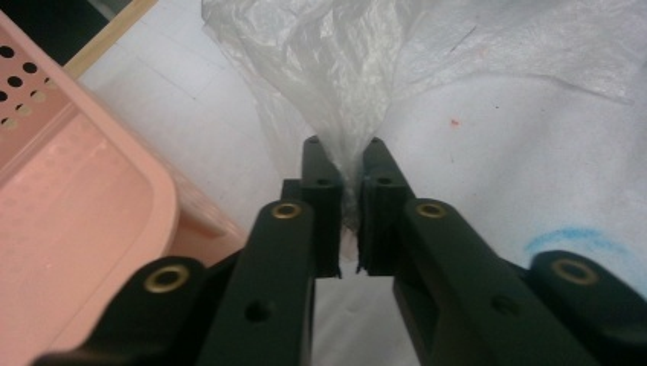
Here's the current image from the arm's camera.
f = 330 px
Work out how far the point at (336, 200) is from the camera's viewpoint. Answer in a sentence.
Answer:
From the lens, the point at (336, 200) is about 86 millimetres away.
Would the point at (255, 269) be more than 80 millimetres from the camera in this shot?
Answer:
no
what's the gap in depth from the point at (269, 240) to the point at (101, 109)
Answer in a sentence.
Answer:
The depth of the point at (101, 109) minus the depth of the point at (269, 240) comes out to 38 millimetres.
What's the range from the camera to the point at (354, 302)? Answer in a sentence.
Answer:
Measured from the camera, the point at (354, 302) is 135 millimetres away.
